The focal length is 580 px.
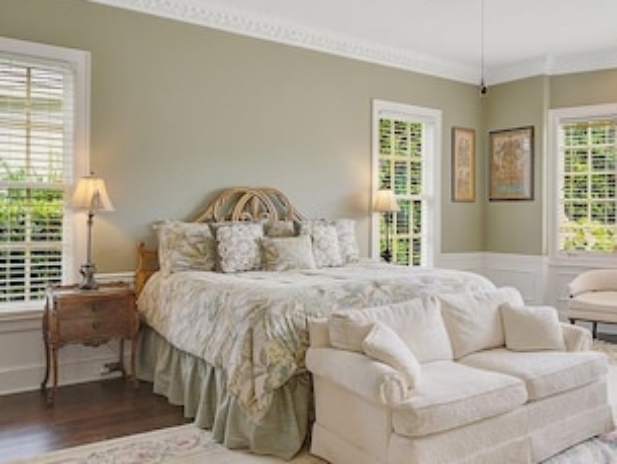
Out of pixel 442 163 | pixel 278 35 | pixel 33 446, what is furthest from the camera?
pixel 442 163

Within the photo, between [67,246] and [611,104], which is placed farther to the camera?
[611,104]

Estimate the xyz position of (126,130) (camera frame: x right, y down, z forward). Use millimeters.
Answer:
(-1475, -847, 5034)

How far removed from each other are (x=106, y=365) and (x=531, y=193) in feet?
16.4

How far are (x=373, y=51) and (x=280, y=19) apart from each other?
1.23 m

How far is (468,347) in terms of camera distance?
3.46 m

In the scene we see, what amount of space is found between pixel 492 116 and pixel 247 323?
5.20m

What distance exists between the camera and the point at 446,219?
23.5ft

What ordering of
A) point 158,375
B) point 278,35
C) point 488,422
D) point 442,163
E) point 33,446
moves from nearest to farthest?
point 488,422 < point 33,446 < point 158,375 < point 278,35 < point 442,163

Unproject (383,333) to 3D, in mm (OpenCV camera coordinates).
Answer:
(396, 515, 2973)

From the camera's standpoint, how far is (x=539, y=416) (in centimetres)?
305

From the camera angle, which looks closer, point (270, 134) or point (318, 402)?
point (318, 402)

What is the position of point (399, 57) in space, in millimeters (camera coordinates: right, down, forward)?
(1070, -2005, 6563)

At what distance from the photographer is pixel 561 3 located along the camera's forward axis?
4853mm

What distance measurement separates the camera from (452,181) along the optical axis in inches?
282

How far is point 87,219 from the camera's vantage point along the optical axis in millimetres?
4878

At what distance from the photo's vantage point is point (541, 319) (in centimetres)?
350

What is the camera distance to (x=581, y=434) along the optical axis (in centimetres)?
327

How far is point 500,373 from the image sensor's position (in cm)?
307

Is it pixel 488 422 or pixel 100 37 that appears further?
pixel 100 37

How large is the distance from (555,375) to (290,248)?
2480 mm

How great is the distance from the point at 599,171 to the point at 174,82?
475cm

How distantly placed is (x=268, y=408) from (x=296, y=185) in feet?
9.86
